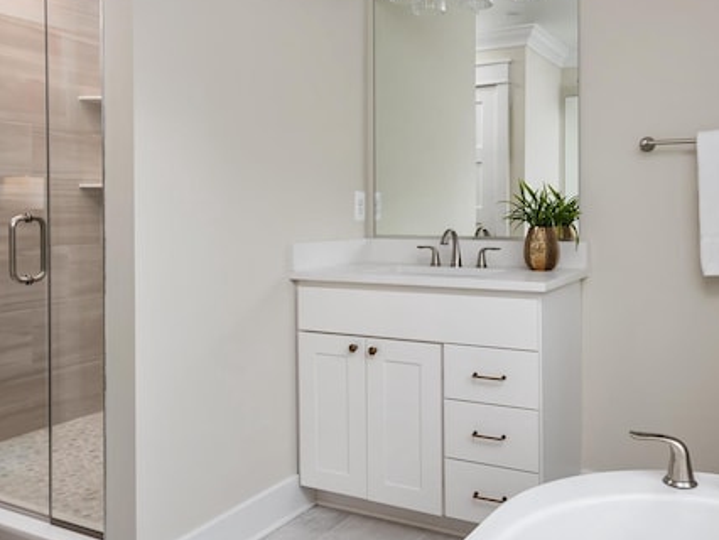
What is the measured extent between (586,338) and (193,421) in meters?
1.47

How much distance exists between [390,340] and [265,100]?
38.0 inches

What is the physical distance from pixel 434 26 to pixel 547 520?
7.08ft

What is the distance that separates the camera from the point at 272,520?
101 inches

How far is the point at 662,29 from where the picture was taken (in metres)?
2.47

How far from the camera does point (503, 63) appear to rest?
2770 mm

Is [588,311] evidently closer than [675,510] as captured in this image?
No

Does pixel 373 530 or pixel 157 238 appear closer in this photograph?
pixel 157 238

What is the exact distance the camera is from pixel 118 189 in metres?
2.01

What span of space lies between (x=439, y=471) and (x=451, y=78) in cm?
157

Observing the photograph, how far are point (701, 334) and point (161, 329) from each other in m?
1.85

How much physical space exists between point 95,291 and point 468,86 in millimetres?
1662

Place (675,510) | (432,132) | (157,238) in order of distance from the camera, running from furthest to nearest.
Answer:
(432,132)
(157,238)
(675,510)

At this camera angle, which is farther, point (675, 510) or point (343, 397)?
point (343, 397)

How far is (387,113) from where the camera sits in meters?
3.06

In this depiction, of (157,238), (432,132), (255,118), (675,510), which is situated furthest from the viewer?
(432,132)

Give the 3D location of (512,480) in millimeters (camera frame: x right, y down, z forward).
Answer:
(495, 675, 2295)

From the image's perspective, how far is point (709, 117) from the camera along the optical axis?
2414mm

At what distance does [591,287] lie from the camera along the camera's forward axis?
2658 millimetres

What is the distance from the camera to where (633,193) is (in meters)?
2.56

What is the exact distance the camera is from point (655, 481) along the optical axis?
1.54m

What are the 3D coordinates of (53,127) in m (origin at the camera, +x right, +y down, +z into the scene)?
(-0.99, -0.46, 2.24)

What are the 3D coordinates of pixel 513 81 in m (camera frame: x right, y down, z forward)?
(0.63, -0.76, 2.75)
